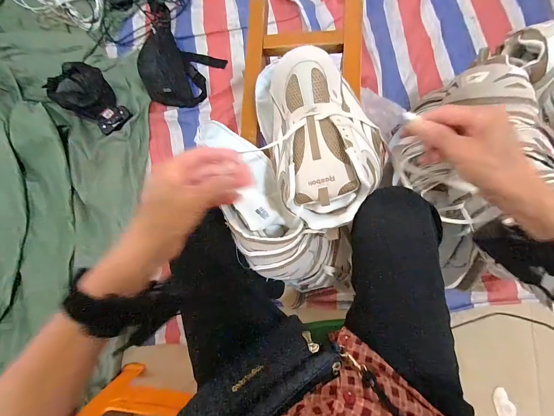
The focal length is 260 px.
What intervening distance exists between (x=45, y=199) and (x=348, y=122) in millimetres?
962

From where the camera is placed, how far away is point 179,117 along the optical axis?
0.84 metres

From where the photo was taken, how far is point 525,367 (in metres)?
0.67

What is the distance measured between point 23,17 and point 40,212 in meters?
0.74

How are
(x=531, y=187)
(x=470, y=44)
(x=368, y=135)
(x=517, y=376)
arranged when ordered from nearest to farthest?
1. (x=531, y=187)
2. (x=368, y=135)
3. (x=517, y=376)
4. (x=470, y=44)

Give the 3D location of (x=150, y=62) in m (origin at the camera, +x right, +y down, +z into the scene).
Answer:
(-0.419, -0.482, 0.861)

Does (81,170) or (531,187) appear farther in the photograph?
(81,170)

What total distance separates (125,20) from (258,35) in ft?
2.35

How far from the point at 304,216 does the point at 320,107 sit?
0.507ft

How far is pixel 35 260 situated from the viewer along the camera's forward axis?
31.71 inches

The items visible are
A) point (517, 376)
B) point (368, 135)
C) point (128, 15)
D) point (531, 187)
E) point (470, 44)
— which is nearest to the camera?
point (531, 187)

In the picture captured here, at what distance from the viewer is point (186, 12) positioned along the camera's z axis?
89.6 cm

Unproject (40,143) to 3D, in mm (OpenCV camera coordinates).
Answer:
(-722, -198, 792)

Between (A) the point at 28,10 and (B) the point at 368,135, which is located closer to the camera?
(B) the point at 368,135

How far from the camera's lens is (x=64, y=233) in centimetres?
80.9

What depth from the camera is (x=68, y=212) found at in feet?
2.65

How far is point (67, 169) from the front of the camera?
808 mm

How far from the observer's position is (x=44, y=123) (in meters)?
0.78

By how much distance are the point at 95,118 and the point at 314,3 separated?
0.78 meters

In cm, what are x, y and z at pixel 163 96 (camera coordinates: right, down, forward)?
(-37.6, -37.0, 85.8)

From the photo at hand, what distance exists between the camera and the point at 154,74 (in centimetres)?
85.6

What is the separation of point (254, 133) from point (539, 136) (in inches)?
19.38
